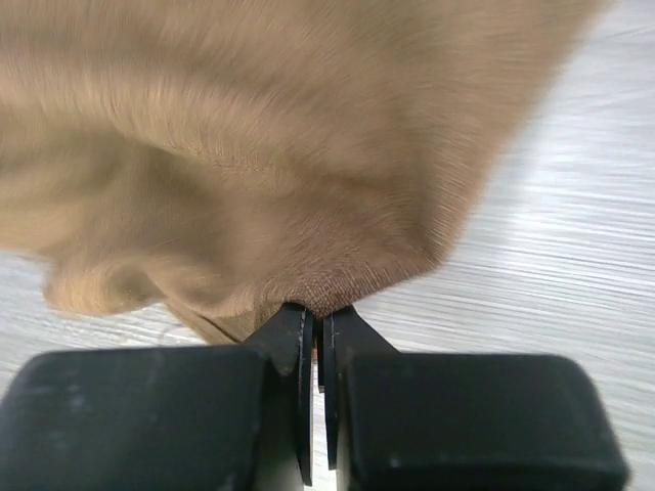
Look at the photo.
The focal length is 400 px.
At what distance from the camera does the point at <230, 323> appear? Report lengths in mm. It's about 187 millimetres away.
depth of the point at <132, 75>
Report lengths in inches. Somewhere near 6.4 inches.
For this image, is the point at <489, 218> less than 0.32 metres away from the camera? yes
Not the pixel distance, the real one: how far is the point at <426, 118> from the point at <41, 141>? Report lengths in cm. Roughly 17.5 centimetres in a straight line.
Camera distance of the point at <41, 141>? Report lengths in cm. Approximately 18.6 centimetres.
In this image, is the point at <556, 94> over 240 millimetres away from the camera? no
